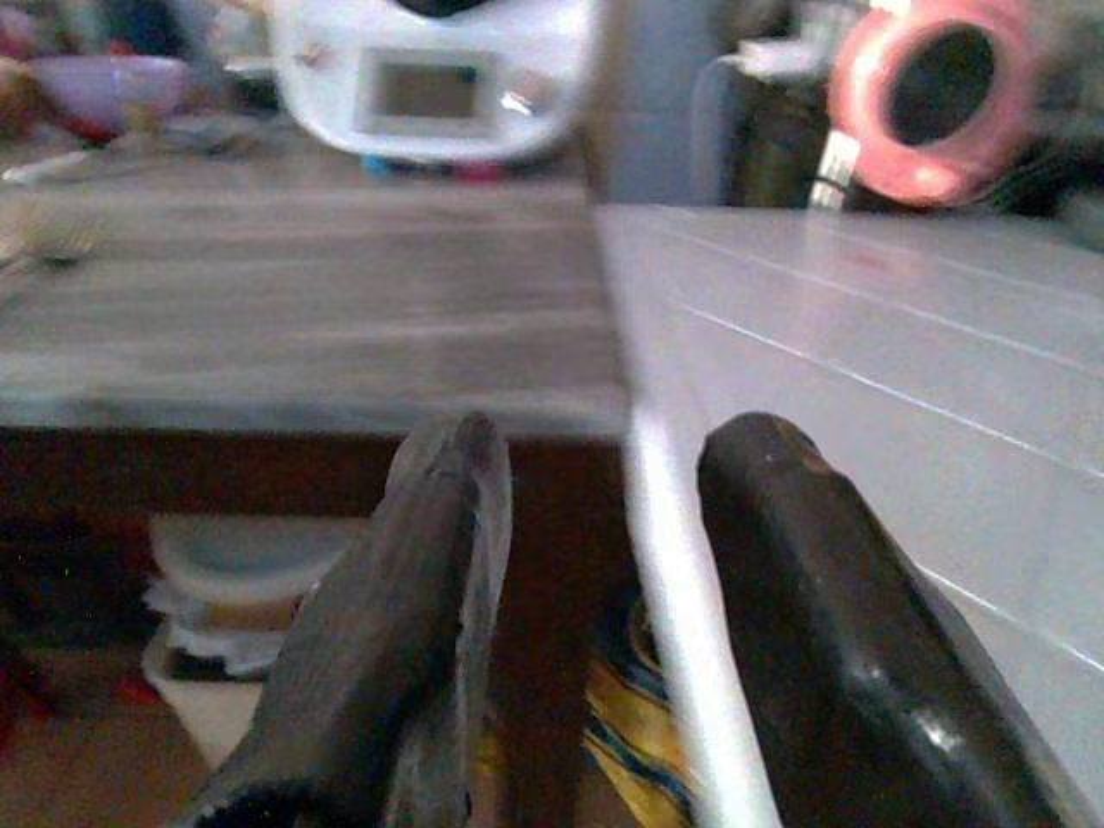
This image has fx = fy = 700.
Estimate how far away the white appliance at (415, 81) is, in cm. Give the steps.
Actual size ≈ 27.7 cm
Endpoints: (280, 81), (590, 81)
Size in the image = 590 - 280 = 310 px
Depth = focal length · actual size / size in the image = 700 · 27.7 / 310 = 62.5 cm
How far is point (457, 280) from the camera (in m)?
0.429
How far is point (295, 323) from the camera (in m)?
0.372
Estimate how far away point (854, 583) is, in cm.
6.4
